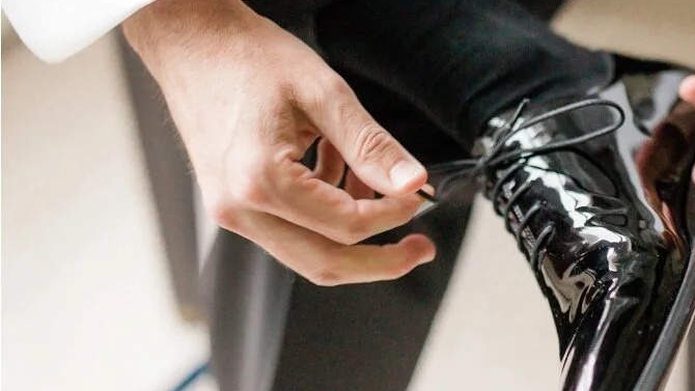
Distance of the shoe sole at pixel <671, 329> from camera < 600 millimetres? Yes or no? -> No.
Nearer to camera: point <328, 307>, or point <76, 363>? -> point <328, 307>
What's the camera depth reading for the shoe lace bow? I need it in mm. Number only. -> 998
what is distance of the black patent leather shoe at pixel <608, 250> to the camera
I need it in mm. Number only. -> 957
Depth to the black sock, please. I need it in mm. Number only. -> 1010
